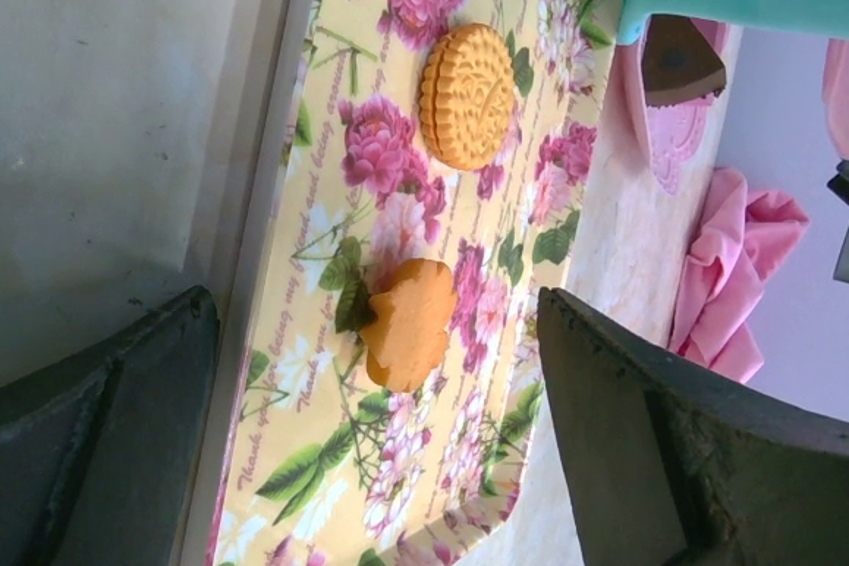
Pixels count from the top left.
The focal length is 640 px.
what's the side-to-side gap from the fingers to the orange leaf-shaped snack at <403, 337>
[m] Answer in JSON. Positive means right. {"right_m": 0.009}
Right or left: which way to slide the gripper toward the yellow snack at <469, 74>? Answer in JSON. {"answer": "right"}
how far to the floral tray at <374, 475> from the fingertips
[m] Answer in JSON. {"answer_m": 0.104}
How far to go forward till I'm level with the yellow snack at <469, 74>, in m? Answer in JSON. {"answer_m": 0.085}
fingertips to the orange leaf-shaped snack at <403, 337>, forward component along the gripper's pointing direction only, in m? Answer in JSON. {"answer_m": 0.016}
